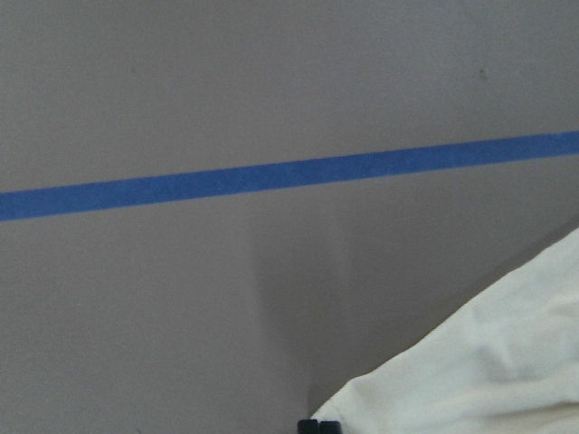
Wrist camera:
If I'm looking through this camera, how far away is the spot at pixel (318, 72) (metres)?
About 0.167 metres.

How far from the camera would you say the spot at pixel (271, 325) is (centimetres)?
Close to 16.0 centimetres.

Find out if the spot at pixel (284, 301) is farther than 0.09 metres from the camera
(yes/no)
Yes.

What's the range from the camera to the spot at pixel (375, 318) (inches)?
That's 6.5 inches.

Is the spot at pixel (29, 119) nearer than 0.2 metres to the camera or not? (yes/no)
Yes.

